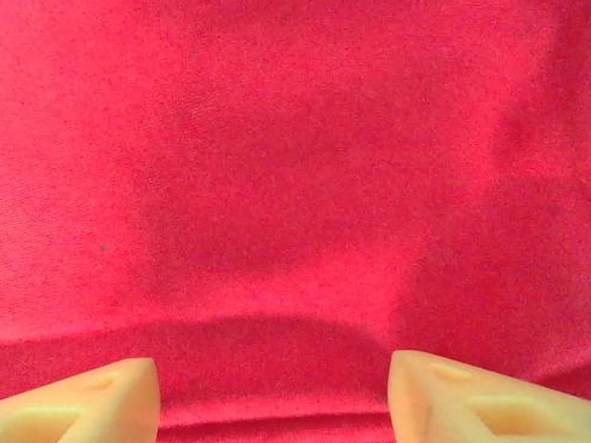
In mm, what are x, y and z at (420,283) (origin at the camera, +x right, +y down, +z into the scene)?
(28, 14, 108)

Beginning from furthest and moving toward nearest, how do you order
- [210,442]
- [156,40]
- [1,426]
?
[210,442]
[156,40]
[1,426]

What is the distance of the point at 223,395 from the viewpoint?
112 millimetres

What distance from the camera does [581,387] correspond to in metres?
0.116

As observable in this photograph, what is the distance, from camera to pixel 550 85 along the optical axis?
0.098 meters

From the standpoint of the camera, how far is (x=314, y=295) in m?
0.108

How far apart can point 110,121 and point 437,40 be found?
70mm

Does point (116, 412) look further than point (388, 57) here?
No

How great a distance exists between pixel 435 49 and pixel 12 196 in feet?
0.313

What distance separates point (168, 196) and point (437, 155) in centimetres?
5.8

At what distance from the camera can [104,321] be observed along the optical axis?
108mm

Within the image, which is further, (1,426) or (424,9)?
(424,9)

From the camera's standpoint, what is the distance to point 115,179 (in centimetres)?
10.0

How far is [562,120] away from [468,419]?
0.219 ft

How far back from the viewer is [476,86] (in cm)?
9.8

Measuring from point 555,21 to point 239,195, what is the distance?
7.3cm

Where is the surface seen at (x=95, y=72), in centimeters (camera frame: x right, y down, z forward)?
(-4.1, -3.1, 9.4)

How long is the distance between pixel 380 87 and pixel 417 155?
0.64 inches

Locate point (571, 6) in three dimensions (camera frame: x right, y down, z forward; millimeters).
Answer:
(55, -43, 95)

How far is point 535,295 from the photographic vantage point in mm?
110

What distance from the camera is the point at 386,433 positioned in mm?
115

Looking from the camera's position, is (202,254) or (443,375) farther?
(202,254)

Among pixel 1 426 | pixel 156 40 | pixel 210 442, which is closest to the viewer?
pixel 1 426
